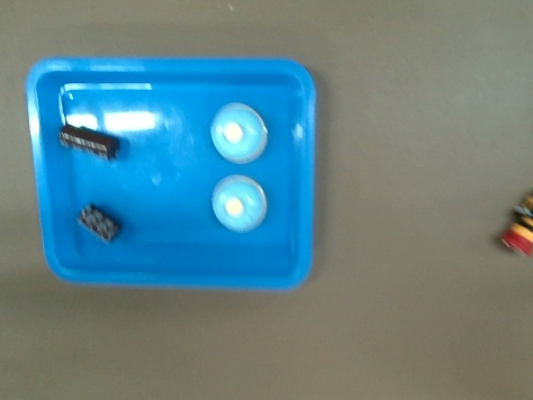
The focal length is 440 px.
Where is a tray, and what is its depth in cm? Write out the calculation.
Position in the image: (157, 105)
Opposite edges: (35, 174), (314, 174)
Size in the image = 314 - 35 = 279 px
True size ~ 32.8 cm
Depth = focal length * true size / size in the image = 440 * 32.8 / 279 = 51.7 cm
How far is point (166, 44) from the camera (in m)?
0.506
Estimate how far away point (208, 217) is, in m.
0.551
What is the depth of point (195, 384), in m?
0.609
